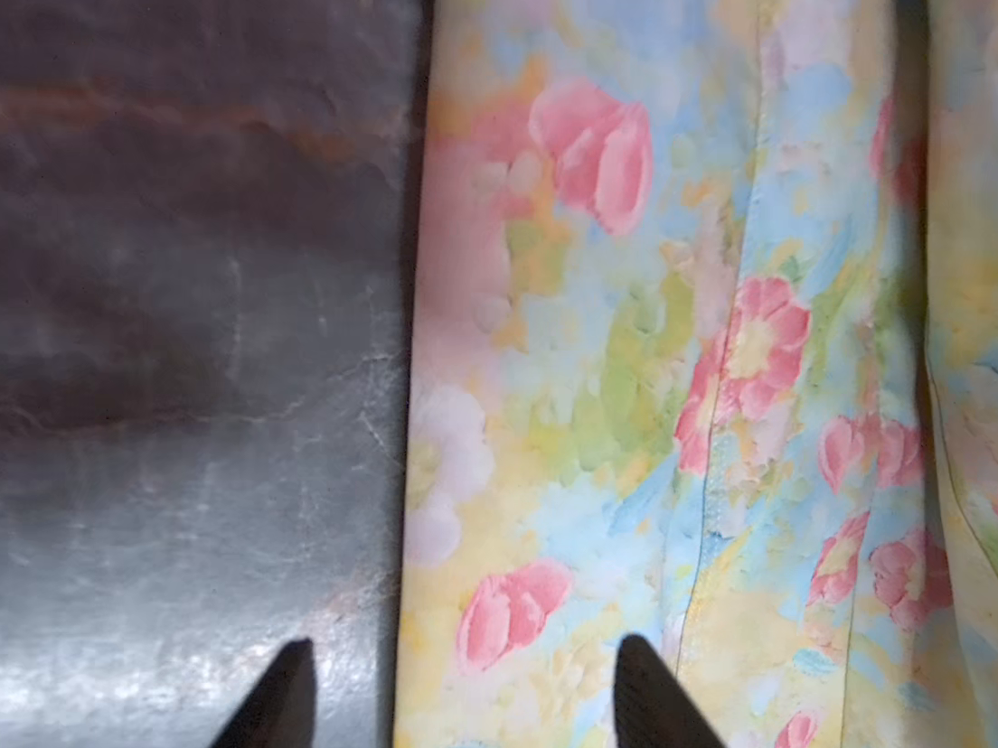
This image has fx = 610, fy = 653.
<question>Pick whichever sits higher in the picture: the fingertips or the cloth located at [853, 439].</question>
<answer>In the picture, the cloth located at [853, 439] appears higher than the fingertips.</answer>
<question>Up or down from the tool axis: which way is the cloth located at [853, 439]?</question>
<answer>The gripper should go down.</answer>
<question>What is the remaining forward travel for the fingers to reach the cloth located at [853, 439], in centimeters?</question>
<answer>Around 12.0 cm to go.</answer>
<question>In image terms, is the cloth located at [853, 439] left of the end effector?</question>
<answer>No</answer>
